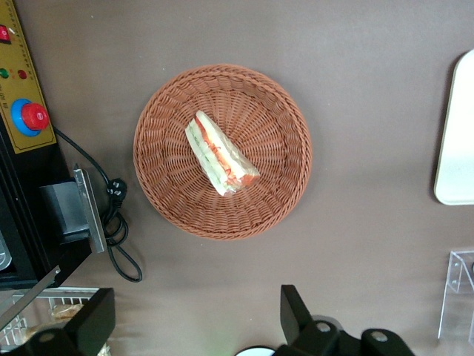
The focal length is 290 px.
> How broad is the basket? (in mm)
Approx. 289 mm
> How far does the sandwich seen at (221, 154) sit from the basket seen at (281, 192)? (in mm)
Approx. 129 mm
